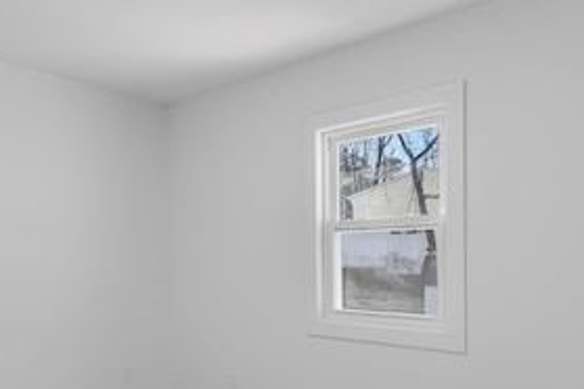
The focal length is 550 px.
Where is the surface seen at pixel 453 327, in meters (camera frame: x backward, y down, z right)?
(-2.64, 0.67, 0.78)

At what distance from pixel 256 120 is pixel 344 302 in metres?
1.35

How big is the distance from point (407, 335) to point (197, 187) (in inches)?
77.8

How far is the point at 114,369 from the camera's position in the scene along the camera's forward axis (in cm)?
377

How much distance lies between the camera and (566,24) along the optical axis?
8.14 ft

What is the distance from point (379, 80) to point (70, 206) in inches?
86.2

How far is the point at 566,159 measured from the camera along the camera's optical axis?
2.42 m

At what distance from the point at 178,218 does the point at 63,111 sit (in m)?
1.10

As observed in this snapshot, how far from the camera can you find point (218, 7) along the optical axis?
8.91 ft

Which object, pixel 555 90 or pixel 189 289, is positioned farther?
pixel 189 289

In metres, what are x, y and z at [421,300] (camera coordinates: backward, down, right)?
(-2.93, 0.59, 0.70)

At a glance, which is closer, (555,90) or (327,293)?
(555,90)

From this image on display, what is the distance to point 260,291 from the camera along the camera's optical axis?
3.58 meters

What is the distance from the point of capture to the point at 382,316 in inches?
121

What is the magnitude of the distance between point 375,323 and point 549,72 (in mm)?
1501

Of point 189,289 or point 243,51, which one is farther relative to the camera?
point 189,289

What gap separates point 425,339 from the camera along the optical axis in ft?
8.96

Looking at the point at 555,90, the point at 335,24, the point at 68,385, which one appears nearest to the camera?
the point at 555,90

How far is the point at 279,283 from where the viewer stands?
11.4ft

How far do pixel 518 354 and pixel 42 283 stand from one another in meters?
2.86

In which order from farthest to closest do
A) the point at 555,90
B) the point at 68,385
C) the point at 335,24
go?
the point at 68,385, the point at 335,24, the point at 555,90

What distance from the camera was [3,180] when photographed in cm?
336

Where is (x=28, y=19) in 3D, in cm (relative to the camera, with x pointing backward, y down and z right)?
(-283, -86, -134)
